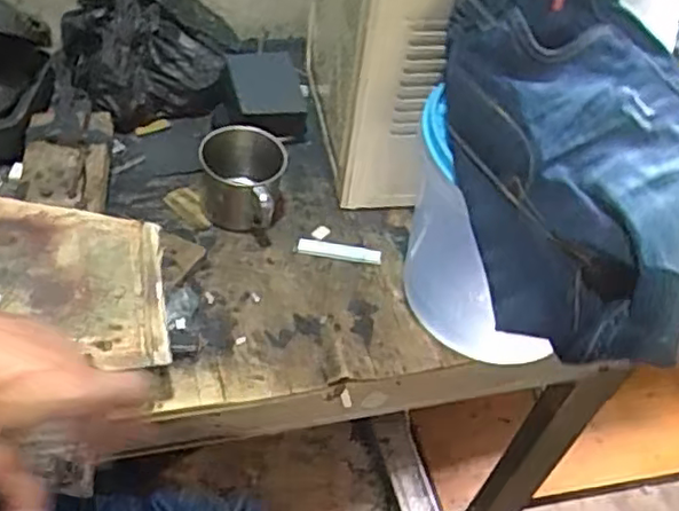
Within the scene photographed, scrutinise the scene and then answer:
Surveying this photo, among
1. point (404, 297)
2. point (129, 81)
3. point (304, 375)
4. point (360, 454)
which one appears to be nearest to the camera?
point (304, 375)

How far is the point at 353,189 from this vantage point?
76.6cm

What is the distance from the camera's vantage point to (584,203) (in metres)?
0.472

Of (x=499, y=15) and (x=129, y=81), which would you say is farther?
(x=129, y=81)

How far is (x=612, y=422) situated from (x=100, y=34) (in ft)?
4.349

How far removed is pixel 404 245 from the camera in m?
0.745

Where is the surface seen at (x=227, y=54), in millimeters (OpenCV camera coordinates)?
(-128, -228, 822)

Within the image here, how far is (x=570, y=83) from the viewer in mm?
523

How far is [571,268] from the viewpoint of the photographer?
1.558 ft

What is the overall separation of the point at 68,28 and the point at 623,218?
0.612 meters

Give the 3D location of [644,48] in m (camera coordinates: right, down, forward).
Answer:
(0.232, -0.158, 0.558)

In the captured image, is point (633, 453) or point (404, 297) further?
point (633, 453)

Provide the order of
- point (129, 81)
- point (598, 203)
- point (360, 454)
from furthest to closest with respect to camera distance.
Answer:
1. point (360, 454)
2. point (129, 81)
3. point (598, 203)

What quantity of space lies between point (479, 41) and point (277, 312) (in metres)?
0.298

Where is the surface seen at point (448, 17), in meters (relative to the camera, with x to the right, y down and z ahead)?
(0.090, -0.197, 0.603)

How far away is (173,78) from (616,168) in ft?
1.639

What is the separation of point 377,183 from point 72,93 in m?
0.348

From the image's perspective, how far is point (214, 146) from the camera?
74.7 cm

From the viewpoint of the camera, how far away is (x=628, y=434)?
1.590 metres

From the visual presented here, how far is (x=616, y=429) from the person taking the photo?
159.0cm

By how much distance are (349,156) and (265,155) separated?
0.088m

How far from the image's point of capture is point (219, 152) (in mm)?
750

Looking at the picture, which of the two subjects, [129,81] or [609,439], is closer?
[129,81]
